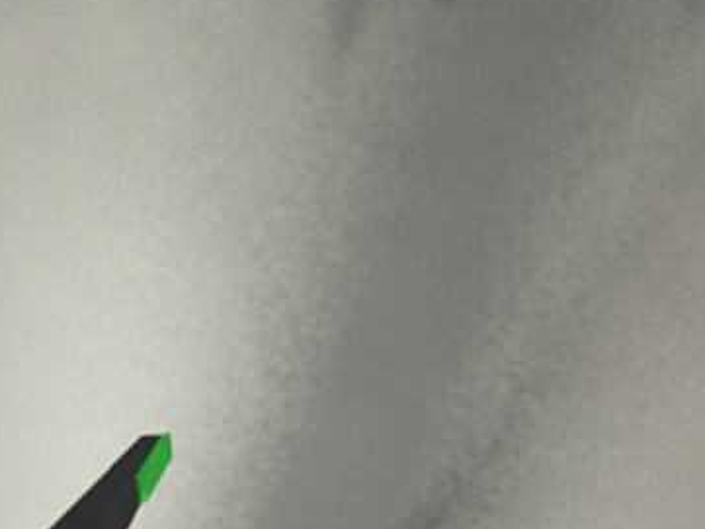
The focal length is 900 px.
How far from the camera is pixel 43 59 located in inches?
9.78

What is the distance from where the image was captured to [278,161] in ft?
0.83

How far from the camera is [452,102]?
0.24 meters

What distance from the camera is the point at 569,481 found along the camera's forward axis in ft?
0.89

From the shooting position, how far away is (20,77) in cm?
25.0
